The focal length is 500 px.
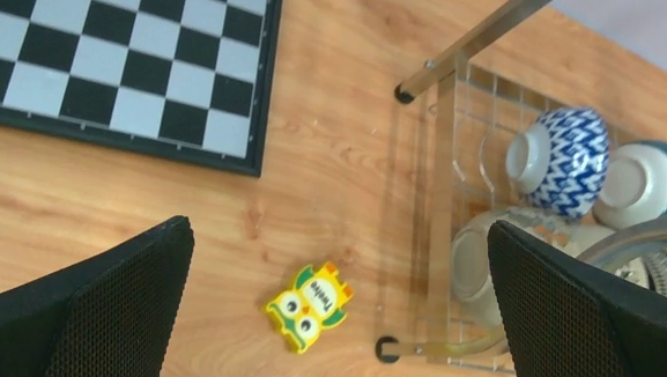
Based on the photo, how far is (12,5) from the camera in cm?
36.7

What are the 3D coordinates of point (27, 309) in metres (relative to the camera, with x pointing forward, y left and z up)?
(0.080, 0.048, -0.019)

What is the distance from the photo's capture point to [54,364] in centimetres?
8.1

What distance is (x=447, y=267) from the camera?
1.338ft

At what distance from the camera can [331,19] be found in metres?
0.521

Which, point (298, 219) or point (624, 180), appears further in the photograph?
point (624, 180)

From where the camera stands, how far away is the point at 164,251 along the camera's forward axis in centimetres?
12.8

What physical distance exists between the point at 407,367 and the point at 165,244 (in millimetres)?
372

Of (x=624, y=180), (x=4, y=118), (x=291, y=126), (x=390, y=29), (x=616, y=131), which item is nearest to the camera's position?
(x=4, y=118)

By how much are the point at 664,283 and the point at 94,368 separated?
0.472 metres

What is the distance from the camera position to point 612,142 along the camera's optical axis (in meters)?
0.662

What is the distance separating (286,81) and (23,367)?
42.4cm

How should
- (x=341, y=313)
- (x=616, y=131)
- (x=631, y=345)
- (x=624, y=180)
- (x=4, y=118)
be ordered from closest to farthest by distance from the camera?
(x=631, y=345) → (x=4, y=118) → (x=341, y=313) → (x=624, y=180) → (x=616, y=131)

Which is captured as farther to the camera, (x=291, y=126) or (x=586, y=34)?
(x=586, y=34)

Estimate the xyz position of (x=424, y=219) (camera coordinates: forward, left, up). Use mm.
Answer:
(506, -92, -31)

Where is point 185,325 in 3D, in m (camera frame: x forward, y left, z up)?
(0.385, 0.112, -0.104)

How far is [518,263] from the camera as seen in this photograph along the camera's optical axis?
0.124m

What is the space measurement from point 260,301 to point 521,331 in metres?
0.315

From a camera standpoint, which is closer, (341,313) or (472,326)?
(341,313)

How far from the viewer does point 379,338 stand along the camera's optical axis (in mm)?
450

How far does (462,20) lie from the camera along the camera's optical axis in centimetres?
60.8

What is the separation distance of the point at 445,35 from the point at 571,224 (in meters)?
0.286

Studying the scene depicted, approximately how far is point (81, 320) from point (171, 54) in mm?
361
